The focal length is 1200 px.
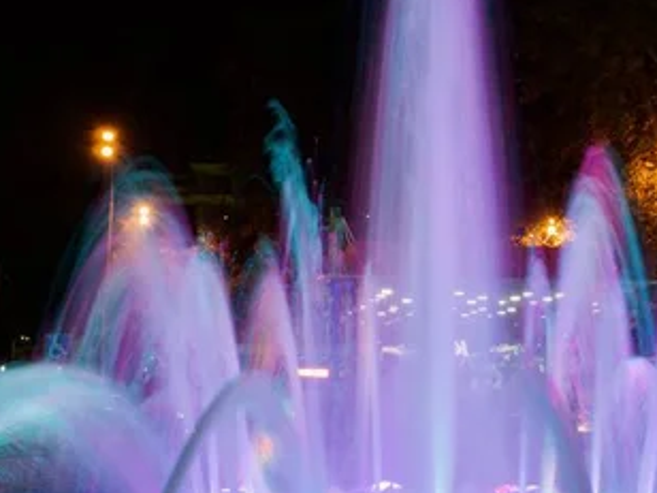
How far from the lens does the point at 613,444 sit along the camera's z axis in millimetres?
16646

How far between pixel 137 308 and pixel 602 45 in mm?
12890

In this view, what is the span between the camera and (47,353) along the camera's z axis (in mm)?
31093

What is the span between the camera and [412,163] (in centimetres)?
1445

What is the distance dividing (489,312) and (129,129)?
25.1 m

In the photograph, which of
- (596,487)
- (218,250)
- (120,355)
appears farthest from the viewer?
(218,250)

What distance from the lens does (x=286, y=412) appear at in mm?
12434

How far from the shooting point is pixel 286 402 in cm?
1428

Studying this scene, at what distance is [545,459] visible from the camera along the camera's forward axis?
10775 millimetres

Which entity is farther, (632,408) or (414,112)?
(632,408)

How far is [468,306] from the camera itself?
588 inches

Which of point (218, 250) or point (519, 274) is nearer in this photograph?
point (519, 274)

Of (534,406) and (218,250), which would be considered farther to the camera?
(218,250)

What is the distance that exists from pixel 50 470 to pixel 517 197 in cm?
1457

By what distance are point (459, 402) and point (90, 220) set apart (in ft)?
105

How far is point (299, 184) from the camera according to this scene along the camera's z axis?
29729mm

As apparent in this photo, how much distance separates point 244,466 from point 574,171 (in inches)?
561

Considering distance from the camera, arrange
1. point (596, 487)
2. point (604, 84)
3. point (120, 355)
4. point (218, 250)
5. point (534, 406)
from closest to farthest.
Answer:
point (534, 406)
point (596, 487)
point (604, 84)
point (120, 355)
point (218, 250)

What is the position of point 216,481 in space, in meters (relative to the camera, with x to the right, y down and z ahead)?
(-1.17, 2.47, 12.77)

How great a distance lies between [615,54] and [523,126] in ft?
11.9

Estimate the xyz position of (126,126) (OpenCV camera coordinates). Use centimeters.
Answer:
(-640, -382, 3862)

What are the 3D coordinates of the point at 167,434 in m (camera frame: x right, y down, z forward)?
(-2.01, 2.36, 15.28)

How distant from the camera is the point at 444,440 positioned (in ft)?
40.9
